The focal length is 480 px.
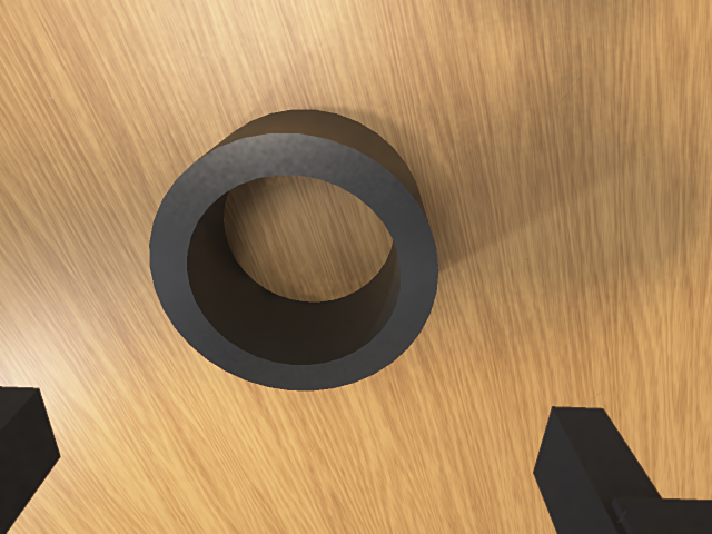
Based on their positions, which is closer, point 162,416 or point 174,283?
point 174,283

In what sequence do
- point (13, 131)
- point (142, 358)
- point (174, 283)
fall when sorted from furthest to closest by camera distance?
point (142, 358)
point (13, 131)
point (174, 283)

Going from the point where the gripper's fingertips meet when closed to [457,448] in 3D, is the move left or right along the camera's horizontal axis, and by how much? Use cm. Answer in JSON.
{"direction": "right", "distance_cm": 7.1}

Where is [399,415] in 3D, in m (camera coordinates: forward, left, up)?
(0.261, -0.024, -0.081)

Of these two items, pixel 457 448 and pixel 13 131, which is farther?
pixel 457 448

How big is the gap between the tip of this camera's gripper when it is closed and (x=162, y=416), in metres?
0.191

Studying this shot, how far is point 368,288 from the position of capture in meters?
0.219

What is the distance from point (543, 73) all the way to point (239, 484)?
0.271m

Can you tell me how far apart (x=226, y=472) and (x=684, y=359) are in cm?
25.7

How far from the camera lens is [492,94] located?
0.186 meters

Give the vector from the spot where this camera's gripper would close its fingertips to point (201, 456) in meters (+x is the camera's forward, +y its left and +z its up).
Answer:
(0.172, 0.077, -0.074)

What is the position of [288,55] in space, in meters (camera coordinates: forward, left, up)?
(0.181, 0.026, 0.080)

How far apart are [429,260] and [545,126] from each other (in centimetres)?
7.8

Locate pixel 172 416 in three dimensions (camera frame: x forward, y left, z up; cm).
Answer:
(26.5, 10.2, -8.3)

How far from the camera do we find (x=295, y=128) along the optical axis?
154mm

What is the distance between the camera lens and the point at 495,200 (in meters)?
0.205

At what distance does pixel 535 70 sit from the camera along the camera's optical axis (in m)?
0.182

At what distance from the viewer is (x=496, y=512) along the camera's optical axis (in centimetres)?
29.4

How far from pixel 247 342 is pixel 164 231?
5.4cm

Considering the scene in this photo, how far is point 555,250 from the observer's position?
0.215m

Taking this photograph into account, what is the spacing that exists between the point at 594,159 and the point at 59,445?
319 mm

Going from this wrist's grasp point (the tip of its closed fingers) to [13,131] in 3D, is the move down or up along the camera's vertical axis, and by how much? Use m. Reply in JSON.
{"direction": "up", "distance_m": 0.092}

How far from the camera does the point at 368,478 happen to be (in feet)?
0.931

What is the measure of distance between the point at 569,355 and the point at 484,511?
12.2 cm

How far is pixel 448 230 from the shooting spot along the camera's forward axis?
0.212 m

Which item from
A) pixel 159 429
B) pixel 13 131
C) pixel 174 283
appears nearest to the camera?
pixel 174 283
